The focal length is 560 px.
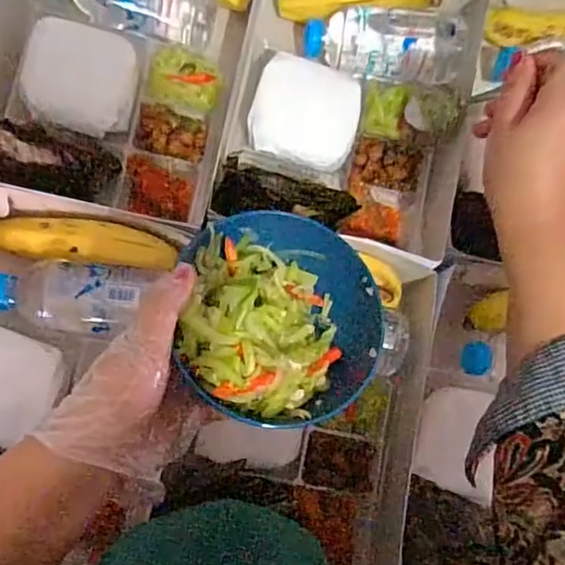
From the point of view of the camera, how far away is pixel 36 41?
0.49 m

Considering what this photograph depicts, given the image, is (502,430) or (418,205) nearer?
(502,430)

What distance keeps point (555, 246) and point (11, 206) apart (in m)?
0.41

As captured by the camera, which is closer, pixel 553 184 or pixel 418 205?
pixel 553 184

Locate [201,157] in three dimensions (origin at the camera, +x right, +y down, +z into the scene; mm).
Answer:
(-75, -111, 527)

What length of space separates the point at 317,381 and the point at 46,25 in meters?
0.38

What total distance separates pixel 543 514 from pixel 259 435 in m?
0.22

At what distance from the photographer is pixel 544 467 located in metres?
0.33

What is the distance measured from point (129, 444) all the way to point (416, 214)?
359 mm

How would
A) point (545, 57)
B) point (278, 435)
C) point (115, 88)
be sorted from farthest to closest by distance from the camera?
point (115, 88) → point (278, 435) → point (545, 57)

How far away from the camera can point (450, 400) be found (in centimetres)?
50.6

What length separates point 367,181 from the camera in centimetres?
54.1

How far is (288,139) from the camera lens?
20.82 inches

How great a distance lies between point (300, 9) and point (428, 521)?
19.31 inches

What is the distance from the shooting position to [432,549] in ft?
1.48

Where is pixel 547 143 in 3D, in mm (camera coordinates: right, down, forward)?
(172, -87, 390)

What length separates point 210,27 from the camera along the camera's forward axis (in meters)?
0.57

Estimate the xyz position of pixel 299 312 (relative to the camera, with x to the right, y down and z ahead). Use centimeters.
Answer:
(1.1, 2.3, 39.3)

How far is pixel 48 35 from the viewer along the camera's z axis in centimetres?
49.5

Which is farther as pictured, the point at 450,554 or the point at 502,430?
the point at 450,554

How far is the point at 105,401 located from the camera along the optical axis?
0.29 m

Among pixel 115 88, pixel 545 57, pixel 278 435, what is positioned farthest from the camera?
pixel 115 88

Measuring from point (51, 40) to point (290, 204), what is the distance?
9.64 inches
